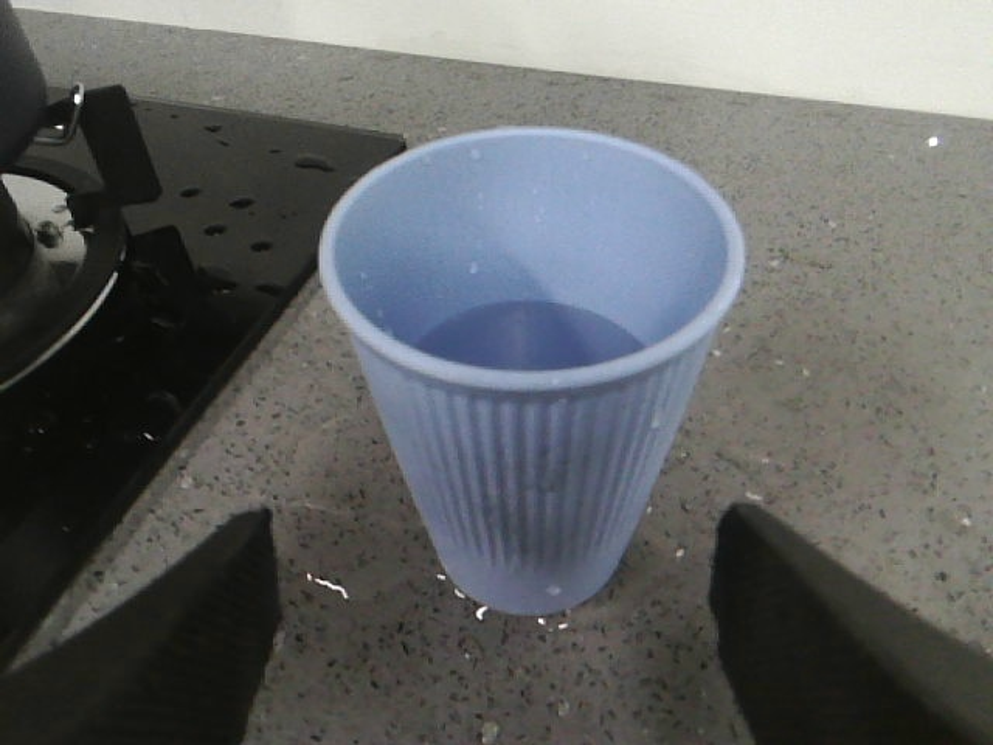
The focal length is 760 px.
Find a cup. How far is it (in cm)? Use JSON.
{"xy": [532, 283], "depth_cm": 19.9}
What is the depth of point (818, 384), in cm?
26.8
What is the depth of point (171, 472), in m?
0.243
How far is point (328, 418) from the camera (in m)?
0.259
